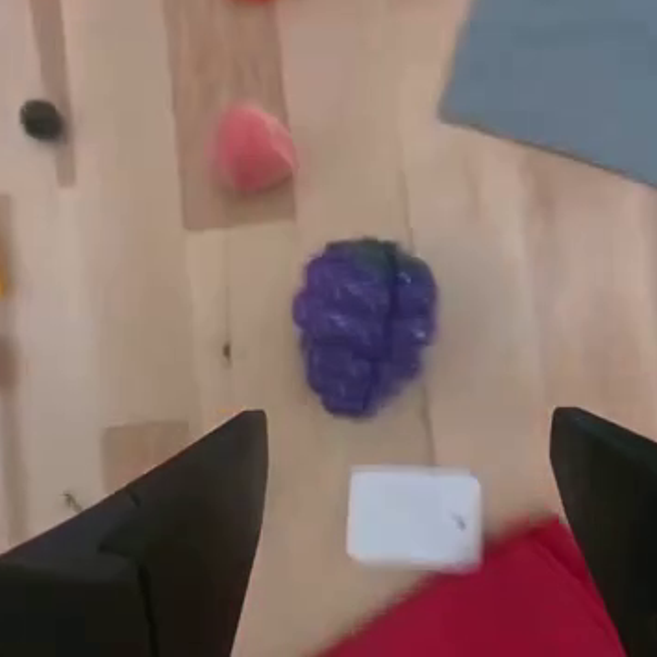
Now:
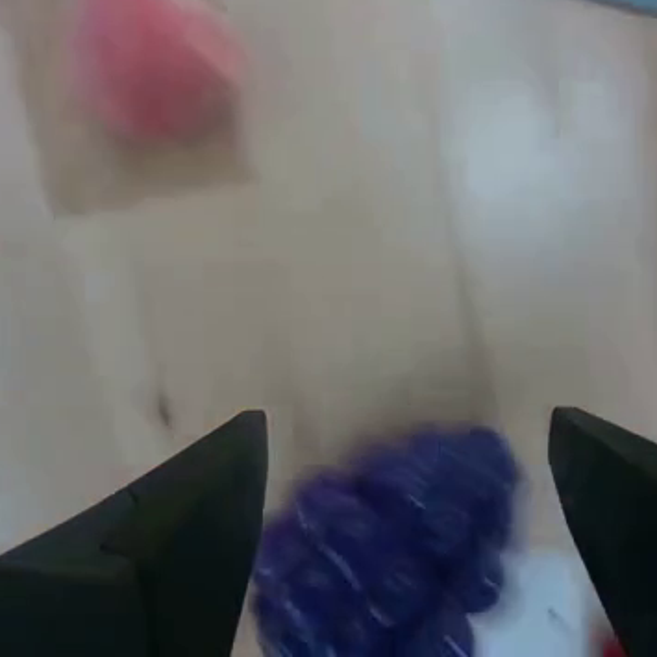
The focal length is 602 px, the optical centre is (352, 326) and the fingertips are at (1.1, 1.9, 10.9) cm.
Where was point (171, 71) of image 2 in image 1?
[260, 159]
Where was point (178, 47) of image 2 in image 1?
[265, 147]
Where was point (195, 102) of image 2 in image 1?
[271, 173]
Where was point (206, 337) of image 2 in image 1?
[258, 308]
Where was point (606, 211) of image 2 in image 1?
[502, 257]
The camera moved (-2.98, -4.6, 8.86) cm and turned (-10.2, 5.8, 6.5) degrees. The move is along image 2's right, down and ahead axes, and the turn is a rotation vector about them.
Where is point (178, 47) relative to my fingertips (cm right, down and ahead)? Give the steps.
Match in image 1: (265, 147)
Lens distortion: small
Corrected for the turn = (265, 147) rotated by (10.2, -5.8, -6.5) degrees = (165, 33)
Disparity in y = 33 − 47 = -14 px
Pixels from centre = 33 − 326 = -293 px
Depth = (focal length × move down − pixels from centre × move ahead) / disparity = (602 × (-4.6) − (-293) × 8.86) / (-14) = (-2769.2 − (-2595.98)) / (-14) = -173.22 / (-14) = 12.4 cm
Right of the camera = (x − centre x) × depth / focal length = (178 − 352) × 12.4 / 602 = -3.6 cm
Down from the camera = (y − centre y) × depth / focal length = (47 − 326) × 12.4 / 602 = -5.7 cm
Offset = (right, down, depth) − fingertips = (-3.6, -5.7, 12.4) − (1.1, 1.9, 10.9) = (-4.7, -7.6, 1.5) cm
Would the fingertips close on that exact spot? no
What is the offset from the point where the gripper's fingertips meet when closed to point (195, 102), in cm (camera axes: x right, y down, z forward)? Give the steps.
Match in image 1: (271, 173)
Lens distortion: small
Corrected for the turn = (271, 173) rotated by (10.2, -5.8, -6.5) degrees = (176, 63)
Disparity in y = 63 − 102 = -39 px
Pixels from centre = 63 − 326 = -263 px
Depth = (focal length × move down − pixels from centre × move ahead) / disparity = (602 × (-4.6) − (-263) × 8.86) / (-39) = (-2769.2 − (-2330.18)) / (-39) = -439.02 / (-39) = 11.3 cm
Right of the camera = (x − centre x) × depth / focal length = (195 − 352) × 11.3 / 602 = -2.9 cm
Down from the camera = (y − centre y) × depth / focal length = (102 − 326) × 11.3 / 602 = -4.2 cm
Offset = (right, down, depth) − fingertips = (-2.9, -4.2, 11.3) − (1.1, 1.9, 10.9) = (-4.0, -6.1, 0.4) cm
Would the fingertips close on that exact spot? no
